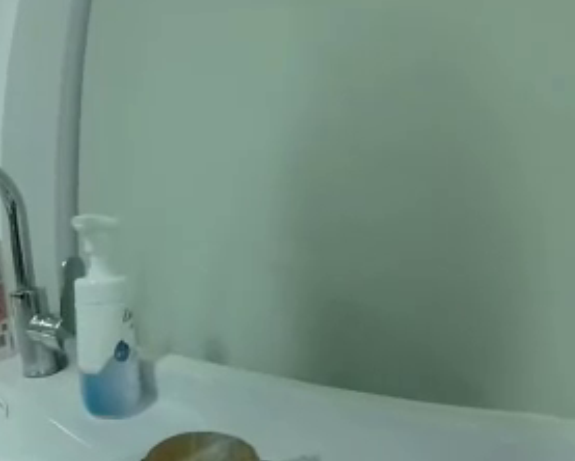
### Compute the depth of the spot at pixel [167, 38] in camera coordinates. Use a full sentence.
The range from the camera to the spot at pixel [167, 38] is 0.500 m.

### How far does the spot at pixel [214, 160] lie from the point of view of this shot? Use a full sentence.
Measured from the camera, the spot at pixel [214, 160] is 0.437 m away.

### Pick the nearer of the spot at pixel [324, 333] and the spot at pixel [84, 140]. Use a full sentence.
In the comparison between the spot at pixel [324, 333] and the spot at pixel [84, 140], the closer to the camera is the spot at pixel [324, 333].

